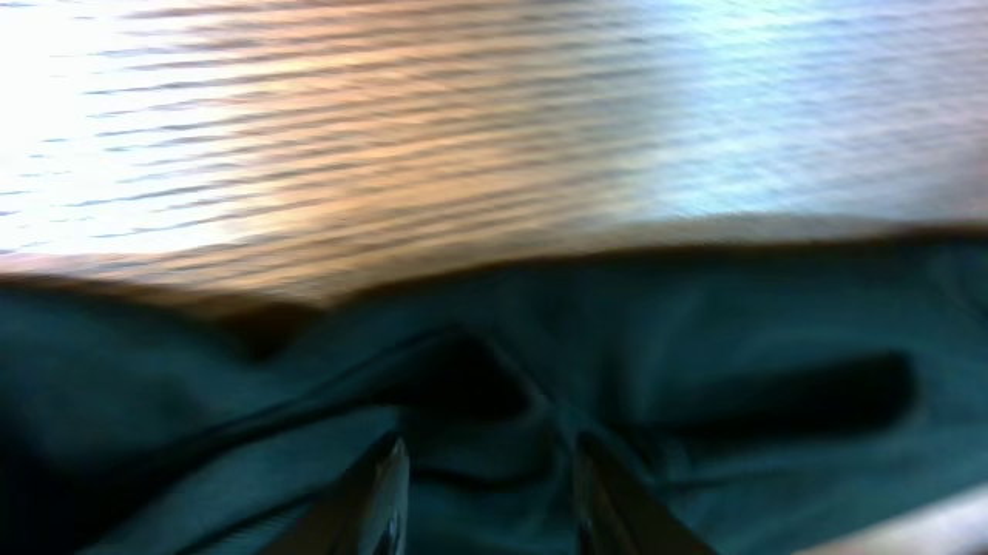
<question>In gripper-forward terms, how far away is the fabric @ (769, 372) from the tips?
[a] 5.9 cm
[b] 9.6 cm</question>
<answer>a</answer>
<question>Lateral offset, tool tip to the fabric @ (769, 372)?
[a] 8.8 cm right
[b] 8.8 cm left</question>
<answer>a</answer>
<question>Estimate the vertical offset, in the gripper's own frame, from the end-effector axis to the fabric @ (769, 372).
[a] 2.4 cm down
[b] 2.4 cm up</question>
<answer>a</answer>
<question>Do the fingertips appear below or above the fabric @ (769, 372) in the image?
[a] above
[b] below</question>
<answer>b</answer>
